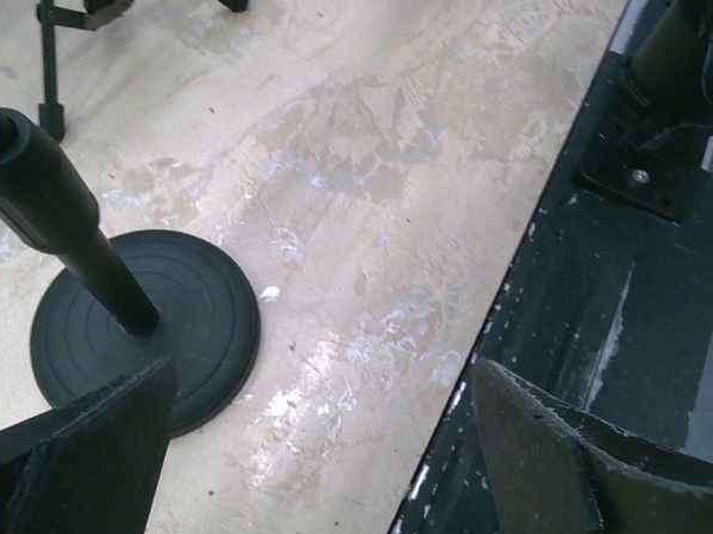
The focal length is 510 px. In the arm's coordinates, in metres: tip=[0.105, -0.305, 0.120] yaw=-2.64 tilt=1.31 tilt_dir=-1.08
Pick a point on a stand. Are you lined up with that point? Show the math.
Stand: at (167, 307)
Where the gripper would land if it went straight down: (320, 439)
Offset right in the picture ≈ -0.077 m
Offset up in the picture ≈ 0.059 m
Picture right, in the arm's axes = (cos(yaw), sin(yaw)) = (cos(-2.64), sin(-2.64)) = (-0.877, -0.481)
Picture up, in the arm's axes = (-sin(yaw), cos(yaw)) = (0.481, -0.877)
Move = offset right * picture right + offset up * picture up = -0.077 * (-0.877, -0.481) + 0.059 * (0.481, -0.877) = (0.096, -0.015) m
New position = tip + move = (0.105, -0.305) + (0.096, -0.015) = (0.201, -0.320) m
Distance to move = sqrt(0.096^2 + (-0.015)^2) = 0.097 m
Lined up (within 0.02 m)? 0.097 >= 0.02, so no
